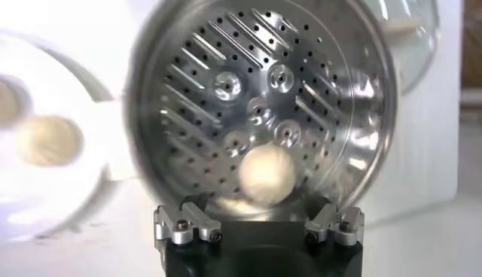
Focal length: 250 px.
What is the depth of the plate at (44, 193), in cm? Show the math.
Physical size ≈ 29.1 cm
Edges: (52, 58), (52, 229)
Apparent size = 229 - 58 = 171 px
Depth = focal length × physical size / apparent size = 250 × 29.1 / 171 = 42.5 cm
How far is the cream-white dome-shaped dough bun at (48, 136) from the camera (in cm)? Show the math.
Physical size ≈ 8.4 cm
Edges: (48, 116), (48, 165)
Apparent size = 165 - 116 = 49 px
Depth = focal length × physical size / apparent size = 250 × 8.4 / 49 = 42.9 cm
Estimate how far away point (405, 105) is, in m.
0.57
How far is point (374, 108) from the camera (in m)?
0.32
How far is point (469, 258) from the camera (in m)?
0.42
